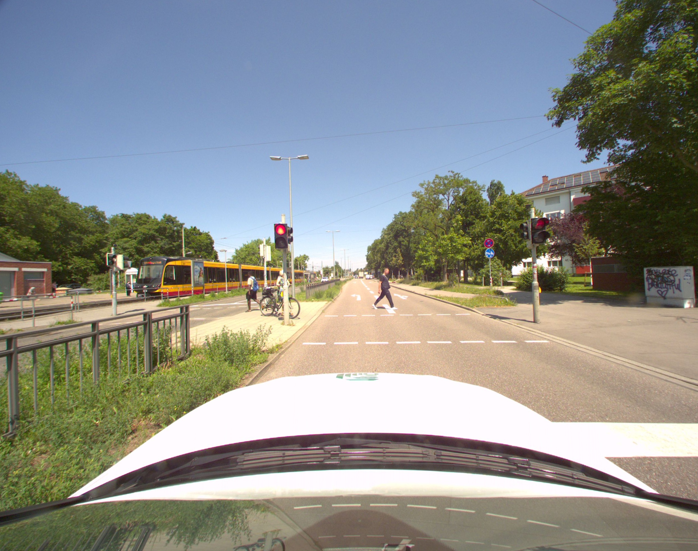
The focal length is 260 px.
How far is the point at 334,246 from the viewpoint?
42.1 metres

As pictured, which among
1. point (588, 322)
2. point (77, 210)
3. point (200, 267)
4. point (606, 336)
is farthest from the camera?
point (77, 210)

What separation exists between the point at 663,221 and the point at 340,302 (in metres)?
13.9

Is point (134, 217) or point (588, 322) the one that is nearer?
point (588, 322)

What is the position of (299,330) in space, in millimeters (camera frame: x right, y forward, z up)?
(-1474, 7068, -1516)

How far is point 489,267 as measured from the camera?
26.9m

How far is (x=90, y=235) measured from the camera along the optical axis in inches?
2527

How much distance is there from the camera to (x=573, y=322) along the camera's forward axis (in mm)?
7272

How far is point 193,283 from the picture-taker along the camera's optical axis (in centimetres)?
1906

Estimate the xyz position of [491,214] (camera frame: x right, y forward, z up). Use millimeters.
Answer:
(15915, 30260, 6845)

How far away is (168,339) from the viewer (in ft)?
13.2

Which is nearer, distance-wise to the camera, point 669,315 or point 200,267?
point 669,315

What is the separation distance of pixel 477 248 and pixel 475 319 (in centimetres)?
2735

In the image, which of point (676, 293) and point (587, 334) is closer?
point (587, 334)

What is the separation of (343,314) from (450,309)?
4.58 meters

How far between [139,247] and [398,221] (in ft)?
171

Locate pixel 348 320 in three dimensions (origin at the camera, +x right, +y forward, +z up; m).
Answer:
(-0.20, 8.88, -1.54)

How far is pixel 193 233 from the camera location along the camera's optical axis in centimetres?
7260

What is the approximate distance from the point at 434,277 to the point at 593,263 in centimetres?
2433

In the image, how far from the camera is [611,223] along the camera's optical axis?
1144 cm

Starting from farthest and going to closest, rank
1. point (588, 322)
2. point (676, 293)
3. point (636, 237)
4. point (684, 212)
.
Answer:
1. point (636, 237)
2. point (684, 212)
3. point (676, 293)
4. point (588, 322)

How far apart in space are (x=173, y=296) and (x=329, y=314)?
55.5ft

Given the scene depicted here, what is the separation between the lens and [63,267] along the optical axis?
59.9 metres
